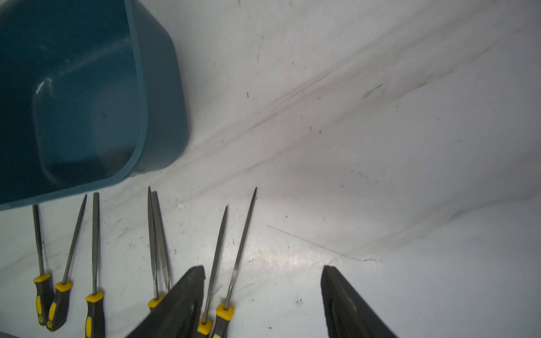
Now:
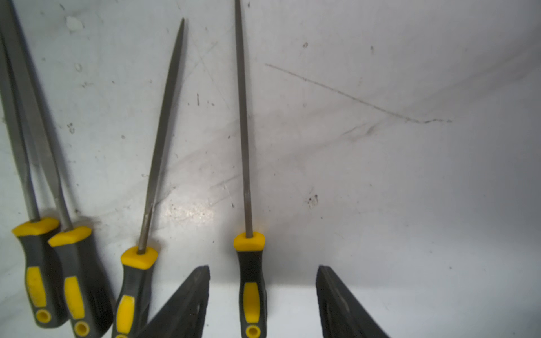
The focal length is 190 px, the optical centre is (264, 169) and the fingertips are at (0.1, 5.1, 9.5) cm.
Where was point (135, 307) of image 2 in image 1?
out of view
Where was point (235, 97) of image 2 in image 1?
[252, 241]
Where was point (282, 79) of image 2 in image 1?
[275, 233]
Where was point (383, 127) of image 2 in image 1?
[337, 261]
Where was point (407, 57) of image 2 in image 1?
[345, 223]
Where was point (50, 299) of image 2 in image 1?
out of view
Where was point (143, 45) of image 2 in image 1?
[209, 215]
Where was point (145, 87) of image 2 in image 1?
[209, 234]
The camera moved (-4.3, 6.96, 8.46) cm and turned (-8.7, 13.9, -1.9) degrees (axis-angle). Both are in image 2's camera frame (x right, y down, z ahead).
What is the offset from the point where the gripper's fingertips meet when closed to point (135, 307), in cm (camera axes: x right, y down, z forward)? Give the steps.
Match in image 1: out of view, so can't triangulate
Depth by eye ≈ 10.4 cm
Right of the camera ≈ -7.1 cm
Down from the camera ≈ 7.1 cm
Offset = (right, down, depth) - fingertips = (-7.1, 7.1, 10.4) - (0.1, 5.1, 9.5) = (-7.2, 2.0, 0.9) cm
Between the fingers? no
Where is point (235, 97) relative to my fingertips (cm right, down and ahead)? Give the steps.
Match in image 1: (252, 241)
Lens distortion: small, but non-square pixels can throw off triangulation
Depth by eye ≈ 9.7 cm
Right of the camera ≈ -1.5 cm
Down from the camera ≈ -3.4 cm
Offset = (right, down, depth) - fingertips = (-1.5, -3.4, 9.7) - (0.1, 5.1, 9.5) = (-1.6, -8.5, 0.2) cm
Between the fingers? no
